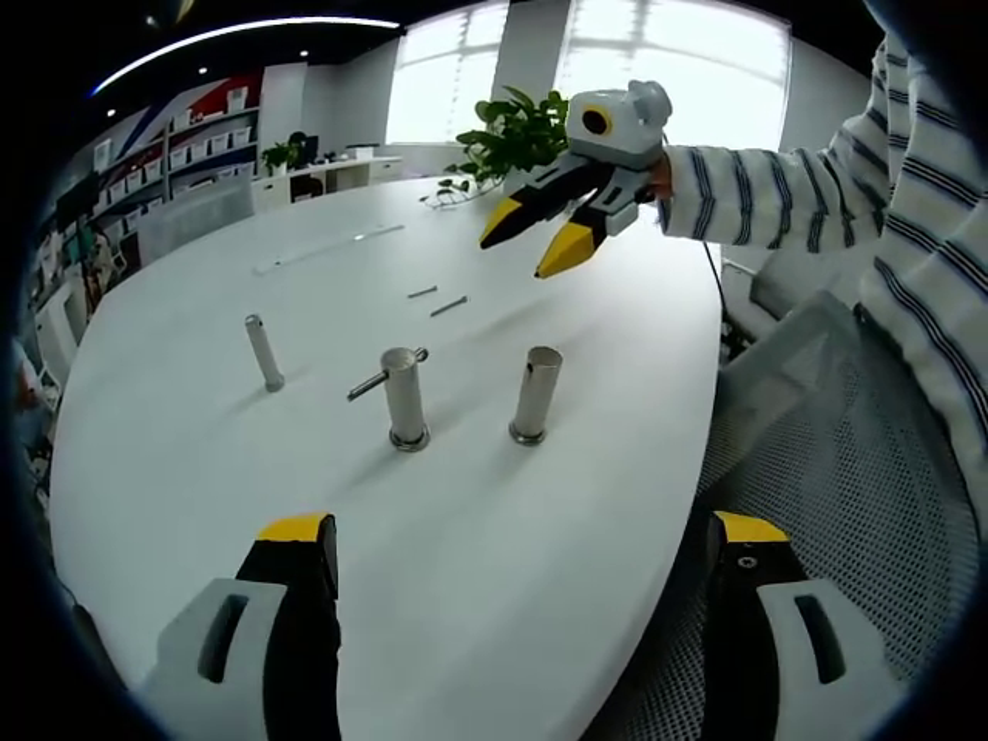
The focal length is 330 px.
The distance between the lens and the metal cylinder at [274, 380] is 20.6 centimetres.
